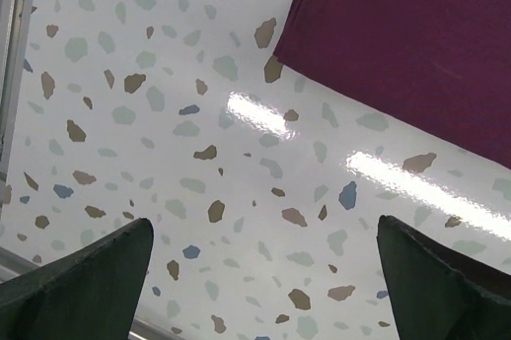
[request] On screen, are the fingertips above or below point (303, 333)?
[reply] The fingertips appear above point (303, 333) in the photo.
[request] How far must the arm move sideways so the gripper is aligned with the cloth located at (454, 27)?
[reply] Around 4.3 in right.
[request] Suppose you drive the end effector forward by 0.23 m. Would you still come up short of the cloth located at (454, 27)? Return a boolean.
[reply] false
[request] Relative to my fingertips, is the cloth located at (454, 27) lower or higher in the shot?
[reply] The cloth located at (454, 27) is higher in the shot.
